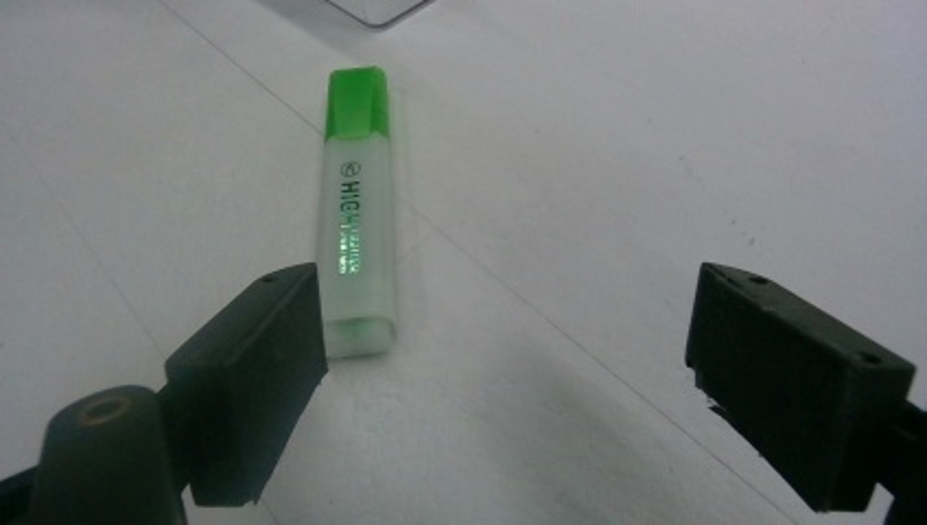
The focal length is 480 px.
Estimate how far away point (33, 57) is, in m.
0.23
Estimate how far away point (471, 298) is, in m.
0.16
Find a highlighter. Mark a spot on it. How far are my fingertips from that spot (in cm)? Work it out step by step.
Where the fingertips would meet: pixel (500, 289), depth ≈ 11.2 cm
Highlighter: pixel (353, 230), depth ≈ 15.2 cm
Ahead = object depth - fingertip depth = 15.2 - 11.2 = 4.0 cm
Right of the fingertips ≈ -4.4 cm
Down from the fingertips ≈ -1.6 cm
Total distance = sqrt(ahead^2 + right^2 + down^2) = sqrt(4.0^2 + (-4.4)^2 + (-1.6)^2) = 6.2 cm
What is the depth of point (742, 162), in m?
0.18
